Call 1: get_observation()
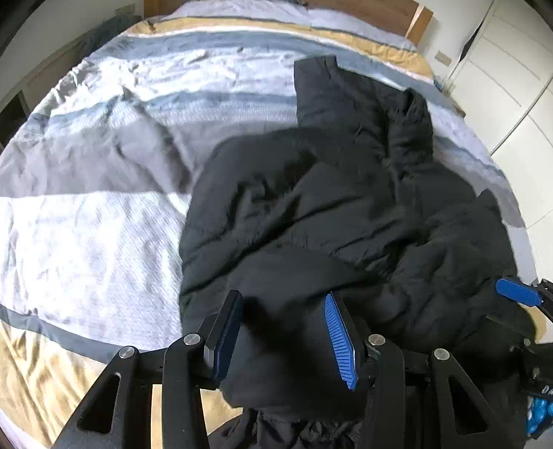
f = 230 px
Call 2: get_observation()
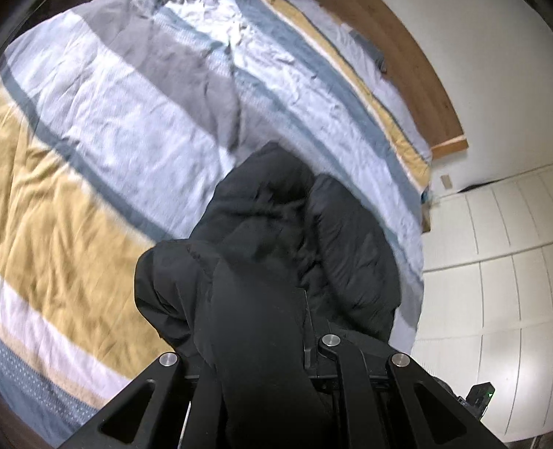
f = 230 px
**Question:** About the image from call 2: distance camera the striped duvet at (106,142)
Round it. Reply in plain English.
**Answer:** The camera is separated from the striped duvet at (106,142) by 24 centimeters.

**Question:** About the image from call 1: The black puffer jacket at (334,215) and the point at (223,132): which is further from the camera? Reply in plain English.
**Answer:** Between the black puffer jacket at (334,215) and the point at (223,132), the greater distance from the camera belongs to the point at (223,132).

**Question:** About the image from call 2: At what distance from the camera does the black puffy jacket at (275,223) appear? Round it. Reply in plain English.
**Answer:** Measured from the camera, the black puffy jacket at (275,223) is 30 centimeters away.

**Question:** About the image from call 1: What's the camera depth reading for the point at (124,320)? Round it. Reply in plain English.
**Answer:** The distance between the lens and the point at (124,320) is 17 centimeters.

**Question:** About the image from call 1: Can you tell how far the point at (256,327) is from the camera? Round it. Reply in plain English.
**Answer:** Looking through the camera, the point at (256,327) is about 12 centimeters away.

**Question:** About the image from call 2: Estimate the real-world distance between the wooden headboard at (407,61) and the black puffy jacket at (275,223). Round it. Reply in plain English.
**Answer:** The straight-line distance between the wooden headboard at (407,61) and the black puffy jacket at (275,223) is 162 centimeters.

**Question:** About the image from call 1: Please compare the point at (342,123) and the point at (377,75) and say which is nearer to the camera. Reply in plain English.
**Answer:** Looking at the point at (342,123) and the point at (377,75), the camera sits closer to the point at (342,123).

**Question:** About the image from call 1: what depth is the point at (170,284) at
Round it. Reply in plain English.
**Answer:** The estimated depth of the point at (170,284) from the camera is 20 centimeters.

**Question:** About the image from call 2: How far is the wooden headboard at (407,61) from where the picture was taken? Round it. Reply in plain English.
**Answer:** The range from the camera to the wooden headboard at (407,61) is 105 centimeters.

